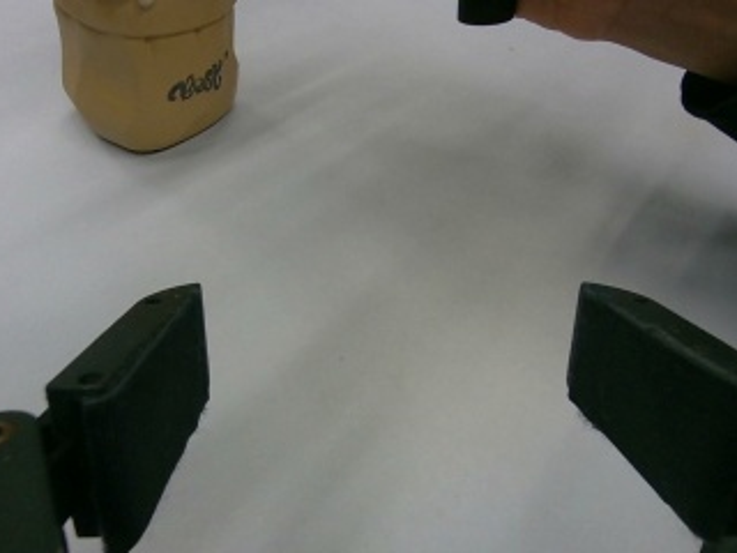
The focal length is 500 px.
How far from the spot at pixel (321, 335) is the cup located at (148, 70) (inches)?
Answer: 5.3 in
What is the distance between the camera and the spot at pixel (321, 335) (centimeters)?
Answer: 20.4 cm
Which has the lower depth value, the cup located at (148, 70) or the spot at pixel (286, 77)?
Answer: The cup located at (148, 70)
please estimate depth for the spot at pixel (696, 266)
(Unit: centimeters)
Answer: 27.9 cm
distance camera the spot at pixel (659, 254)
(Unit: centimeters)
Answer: 27.8 cm
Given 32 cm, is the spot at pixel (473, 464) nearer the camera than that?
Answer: Yes
